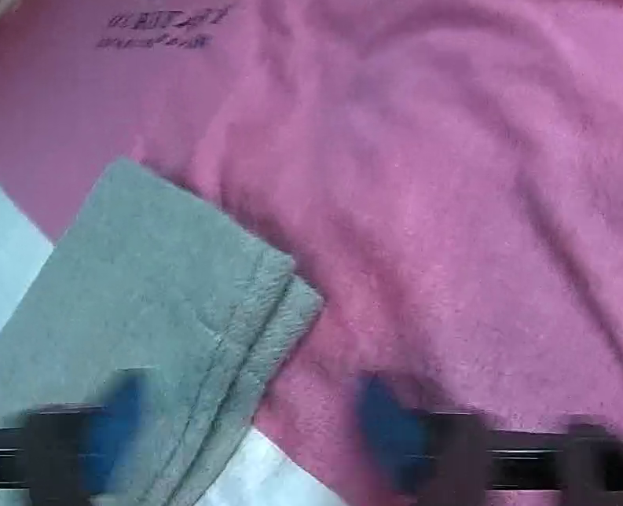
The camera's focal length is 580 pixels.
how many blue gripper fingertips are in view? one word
Two

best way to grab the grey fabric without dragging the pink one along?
Pinch the grey fabric near its stitched edge and lift straight up before moving sideways.

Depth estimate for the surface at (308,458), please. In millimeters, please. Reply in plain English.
Looks like 168 millimeters.

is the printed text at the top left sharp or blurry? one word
Blurry

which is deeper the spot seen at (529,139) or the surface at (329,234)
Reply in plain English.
The surface at (329,234) is the farther one.

